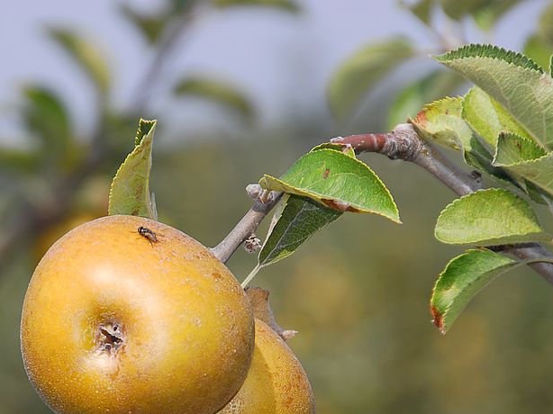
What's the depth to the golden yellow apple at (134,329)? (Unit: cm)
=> Looks like 34 cm.
